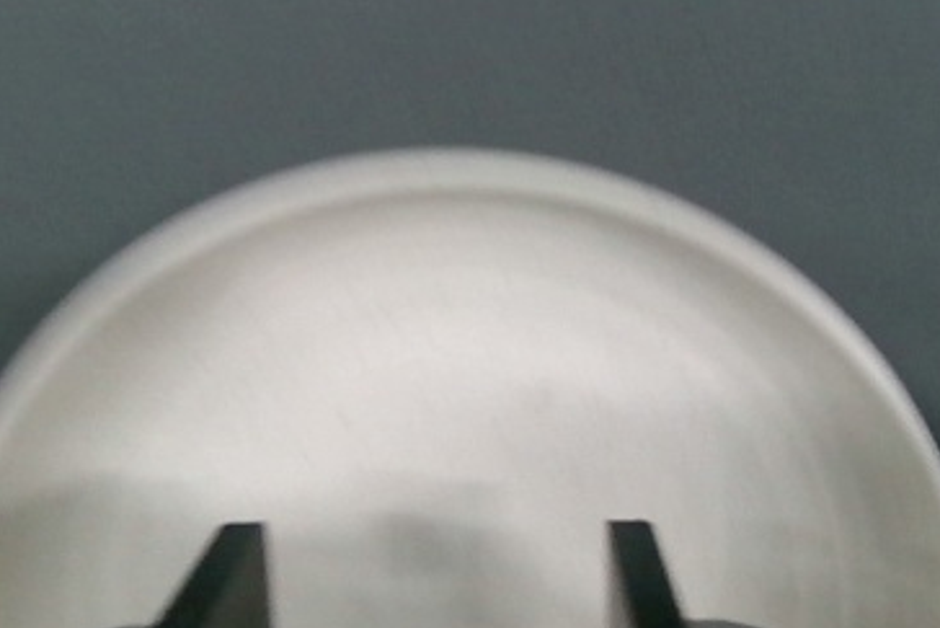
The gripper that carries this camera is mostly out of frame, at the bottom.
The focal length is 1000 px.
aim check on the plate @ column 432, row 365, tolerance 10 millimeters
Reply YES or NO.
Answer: NO
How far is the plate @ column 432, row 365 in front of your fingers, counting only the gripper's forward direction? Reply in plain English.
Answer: Measured along the approach axis, the fingertips are short of the plate @ column 432, row 365 by 3.5 centimeters.
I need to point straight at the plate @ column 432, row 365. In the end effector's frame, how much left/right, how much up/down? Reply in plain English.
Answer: The in-plane displacement from the gripper axis to the plate @ column 432, row 365 amounts to 0.3 centimeters left and 3.4 centimeters up.
